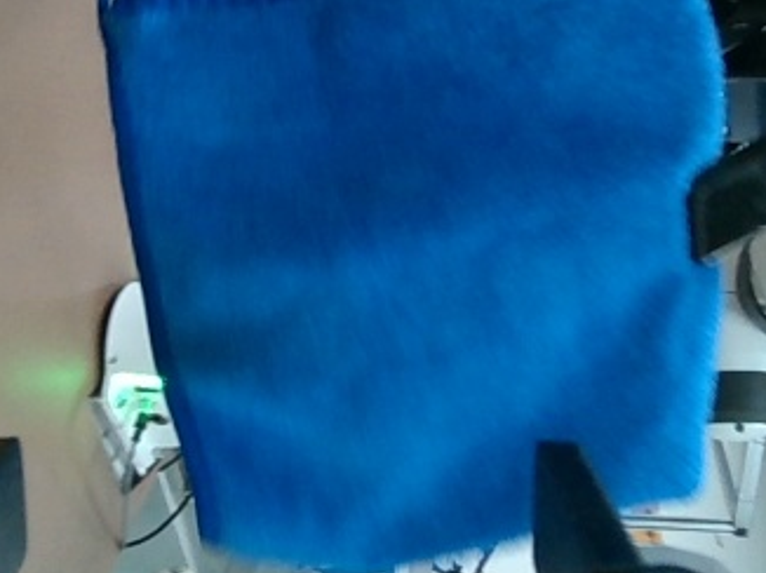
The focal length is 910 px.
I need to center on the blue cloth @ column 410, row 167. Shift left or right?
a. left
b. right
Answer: b
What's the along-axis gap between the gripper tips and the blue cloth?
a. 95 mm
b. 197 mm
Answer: a
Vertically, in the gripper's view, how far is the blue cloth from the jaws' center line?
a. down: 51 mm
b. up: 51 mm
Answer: b
